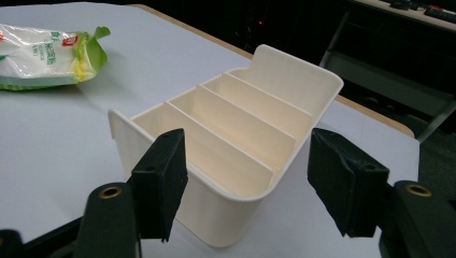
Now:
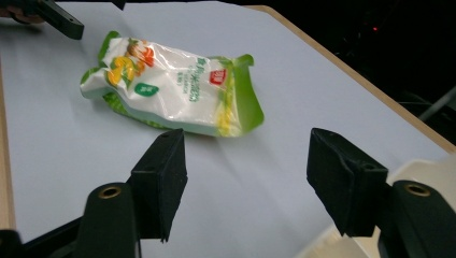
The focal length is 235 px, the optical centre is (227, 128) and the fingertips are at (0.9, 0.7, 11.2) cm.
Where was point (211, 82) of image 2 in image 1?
[64, 45]
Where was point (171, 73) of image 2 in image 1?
[26, 48]
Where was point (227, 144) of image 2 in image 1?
[91, 92]
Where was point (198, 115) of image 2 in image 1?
[54, 71]
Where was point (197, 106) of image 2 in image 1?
[54, 66]
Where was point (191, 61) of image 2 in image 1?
[46, 36]
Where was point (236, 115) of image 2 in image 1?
[88, 64]
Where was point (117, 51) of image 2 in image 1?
out of view
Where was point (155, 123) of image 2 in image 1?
[13, 85]
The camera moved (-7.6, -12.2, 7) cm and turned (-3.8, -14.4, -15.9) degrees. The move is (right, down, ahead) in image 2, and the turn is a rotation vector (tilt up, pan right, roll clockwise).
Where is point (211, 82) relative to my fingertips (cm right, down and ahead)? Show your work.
Match in image 1: (64, 45)
Lens distortion: small
Without the rotation = (64, 45) rotated by (3.8, 14.4, 15.9) degrees = (163, 7)
Disparity in y = 7 - 82 = -75 px
Pixels from centre = 7 - 128 = -121 px
Depth = (focal length * move down - pixels from centre * move ahead) / disparity = (235 * (-12.2) - (-121) * 7) / (-75) = (-2867 - (-847)) / (-75) = -2020 / (-75) = 26.9 cm
Right of the camera = (x - centre x) * depth / focal length = (211 - 227) * 26.9 / 235 = -1.8 cm
Down from the camera = (y - centre y) * depth / focal length = (82 - 128) * 26.9 / 235 = -5.3 cm
Offset = (right, down, depth) - fingertips = (-1.8, -5.3, 26.9) - (0.9, 0.7, 11.2) = (-2.7, -6.0, 15.7) cm
Between the fingers? no
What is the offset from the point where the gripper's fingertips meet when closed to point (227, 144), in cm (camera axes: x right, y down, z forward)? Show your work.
Match in image 1: (91, 92)
Lens distortion: small
Without the rotation = (91, 92) rotated by (3.8, 14.4, 15.9) degrees = (174, 55)
Disparity in y = 55 - 144 = -89 px
Pixels from centre = 55 - 128 = -73 px
Depth = (focal length * move down - pixels from centre * move ahead) / disparity = (235 * (-12.2) - (-73) * 7) / (-89) = (-2867 - (-511)) / (-89) = -2356 / (-89) = 26.5 cm
Right of the camera = (x - centre x) * depth / focal length = (227 - 227) * 26.5 / 235 = 0.0 cm
Down from the camera = (y - centre y) * depth / focal length = (144 - 128) * 26.5 / 235 = 1.8 cm
Offset = (right, down, depth) - fingertips = (0.0, 1.8, 26.5) - (0.9, 0.7, 11.2) = (-0.9, 1.1, 15.3) cm
Between the fingers? no
